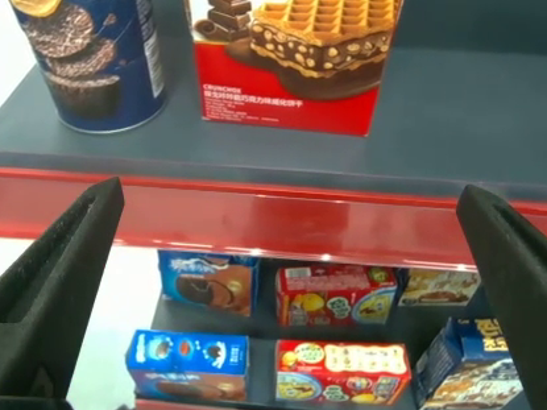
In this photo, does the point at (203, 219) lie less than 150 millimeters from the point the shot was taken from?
No

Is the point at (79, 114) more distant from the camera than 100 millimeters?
Yes

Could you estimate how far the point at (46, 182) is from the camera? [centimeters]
Approximately 21.7 centimeters

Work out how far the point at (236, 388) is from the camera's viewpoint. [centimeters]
Approximately 48.7 centimeters

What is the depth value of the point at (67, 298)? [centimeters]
Approximately 8.9 centimeters

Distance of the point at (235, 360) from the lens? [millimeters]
Approximately 477 millimeters

